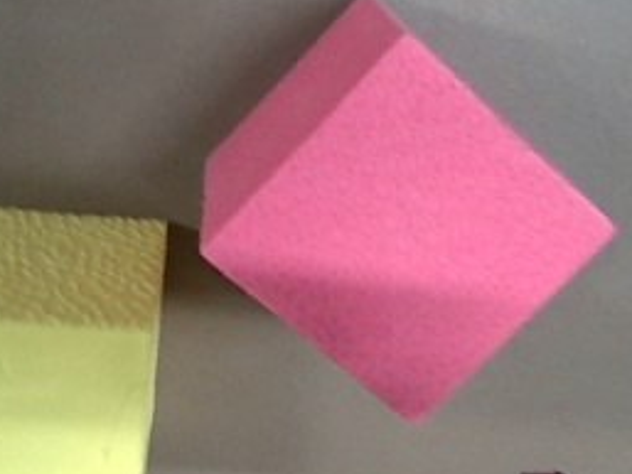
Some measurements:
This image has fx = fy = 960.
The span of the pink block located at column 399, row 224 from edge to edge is 0.077 metres.
